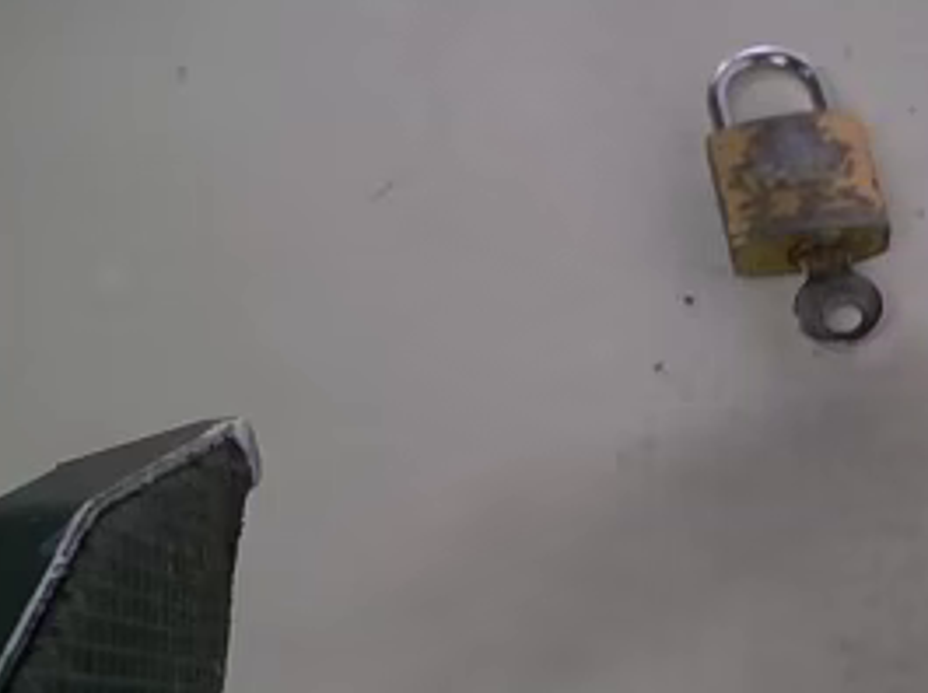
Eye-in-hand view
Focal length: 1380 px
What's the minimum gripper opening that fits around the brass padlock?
2.3 cm
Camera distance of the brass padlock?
20.5 cm
